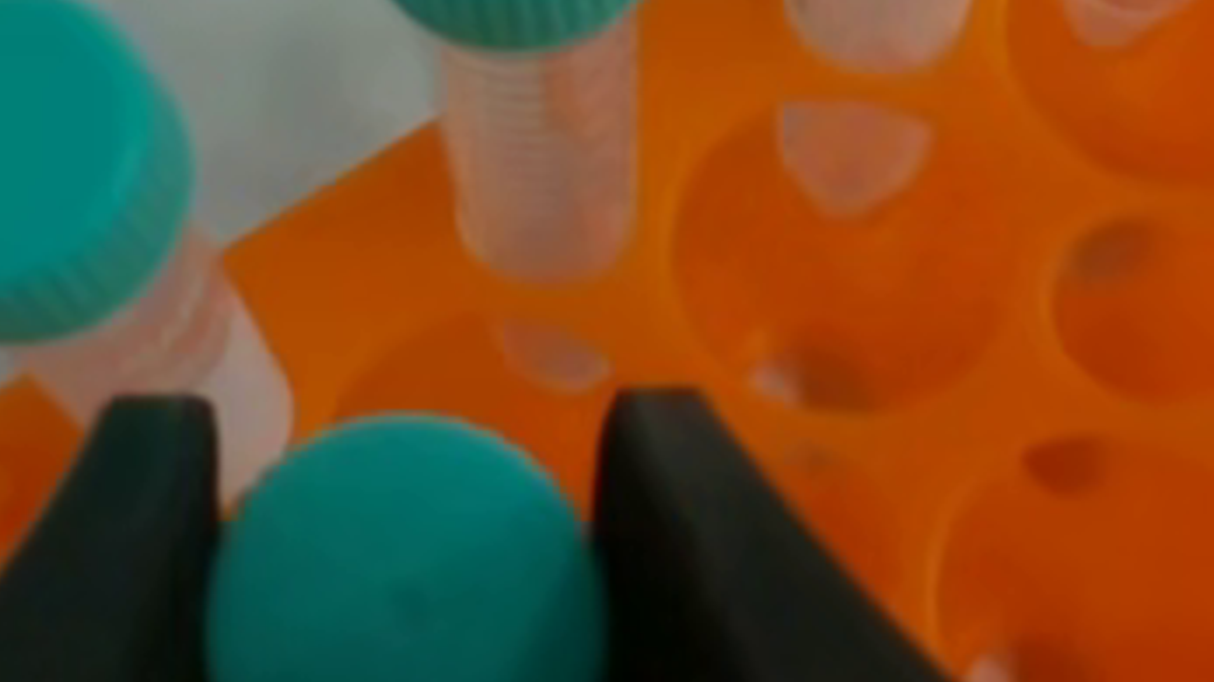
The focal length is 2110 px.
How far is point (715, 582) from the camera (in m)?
0.096
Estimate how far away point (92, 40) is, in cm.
12.1
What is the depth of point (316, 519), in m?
0.110
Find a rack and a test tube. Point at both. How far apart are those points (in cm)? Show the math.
Rack: pixel (1180, 368), depth ≈ 17.8 cm
Test tube: pixel (411, 652), depth ≈ 10.6 cm
Offset across the image ≈ 6.6 cm
Depth offset = 17.8 - 10.6 = 7.2 cm
Straight-line distance = sqrt(offset across the image^2 + depth offset^2) = sqrt(6.6^2 + 7.2^2) = 9.8 cm
